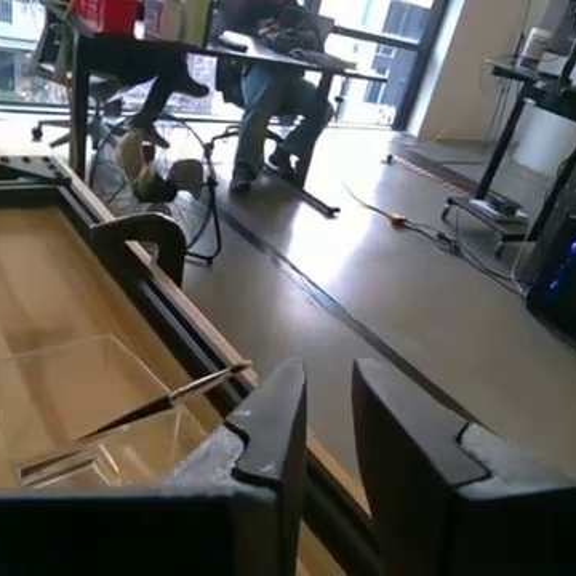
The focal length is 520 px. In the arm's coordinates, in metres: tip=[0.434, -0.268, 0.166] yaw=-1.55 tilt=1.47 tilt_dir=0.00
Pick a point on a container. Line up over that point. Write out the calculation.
Container: pixel (69, 392)
Spot straight below the gripper: below the picture
Gap right in the picture: about -0.113 m
Gap up in the picture: about 0.163 m
Picture right, in the arm's axes = (cos(yaw), sin(yaw)) = (cos(-1.55), sin(-1.55)) = (0.021, -1.000)
Picture up, in the arm's axes = (-sin(yaw), cos(yaw)) = (1.000, 0.021)
Move = gap right * picture right + gap up * picture up = -0.113 * (0.021, -1.000) + 0.163 * (1.000, 0.021) = (0.161, 0.116) m
New position = tip + move = (0.434, -0.268) + (0.161, 0.116) = (0.595, -0.152) m
Length of the move = sqrt(0.161^2 + 0.116^2) = 0.198 m
Lined up before moving (within 0.02 m)? 0.198 >= 0.02, so no
